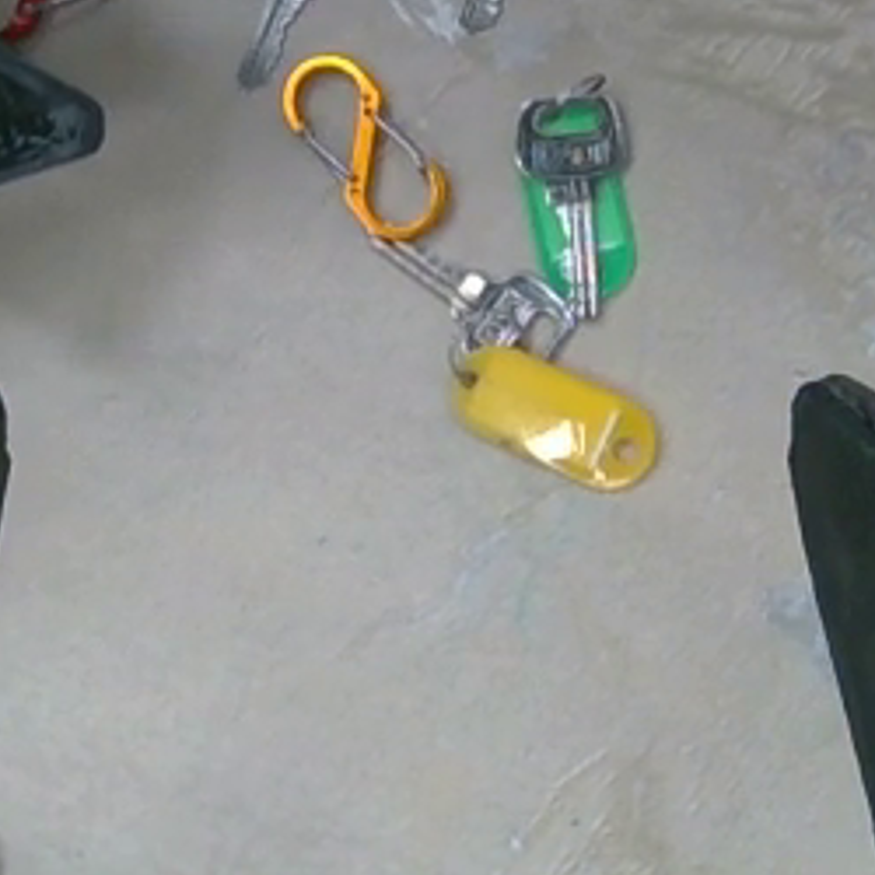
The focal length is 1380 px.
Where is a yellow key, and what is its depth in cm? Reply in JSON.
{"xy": [533, 407], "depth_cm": 31.7}
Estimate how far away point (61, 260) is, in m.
0.346
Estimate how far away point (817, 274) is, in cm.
31.6
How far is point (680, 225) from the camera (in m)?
0.322
